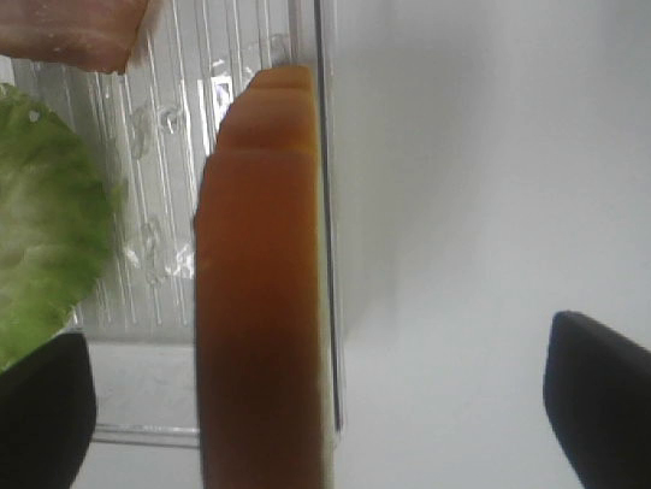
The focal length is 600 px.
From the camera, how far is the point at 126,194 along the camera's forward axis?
9.02 inches

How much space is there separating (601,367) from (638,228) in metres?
0.12

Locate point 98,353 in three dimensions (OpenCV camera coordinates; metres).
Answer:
(-0.096, 0.046, 0.255)

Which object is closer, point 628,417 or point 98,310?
point 628,417

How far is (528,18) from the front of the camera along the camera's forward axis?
19.1 centimetres

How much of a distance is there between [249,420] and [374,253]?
0.13 meters

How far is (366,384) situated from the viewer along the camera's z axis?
0.24 metres

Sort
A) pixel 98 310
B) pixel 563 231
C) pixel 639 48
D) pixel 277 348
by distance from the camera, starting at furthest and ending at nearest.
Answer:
pixel 98 310
pixel 563 231
pixel 639 48
pixel 277 348

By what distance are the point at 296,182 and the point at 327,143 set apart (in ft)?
0.38

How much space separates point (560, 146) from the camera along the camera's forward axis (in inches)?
7.96

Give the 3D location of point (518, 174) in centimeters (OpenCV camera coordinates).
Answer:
(6.6, -2.4, 20.7)

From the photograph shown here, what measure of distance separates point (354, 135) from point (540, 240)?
0.07m

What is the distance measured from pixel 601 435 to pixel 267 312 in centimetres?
6.0

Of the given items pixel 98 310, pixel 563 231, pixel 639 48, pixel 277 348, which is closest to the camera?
pixel 277 348

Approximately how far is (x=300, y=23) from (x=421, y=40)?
0.04 metres

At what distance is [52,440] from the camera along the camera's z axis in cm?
10.4

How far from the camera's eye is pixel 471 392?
0.24 metres

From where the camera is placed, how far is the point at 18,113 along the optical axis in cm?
20.9

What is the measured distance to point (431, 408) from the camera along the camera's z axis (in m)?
0.24

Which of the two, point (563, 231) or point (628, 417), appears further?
point (563, 231)

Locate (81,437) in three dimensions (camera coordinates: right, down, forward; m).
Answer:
(-0.046, 0.036, 0.115)

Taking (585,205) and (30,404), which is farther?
(585,205)

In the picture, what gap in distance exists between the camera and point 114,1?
0.20 metres
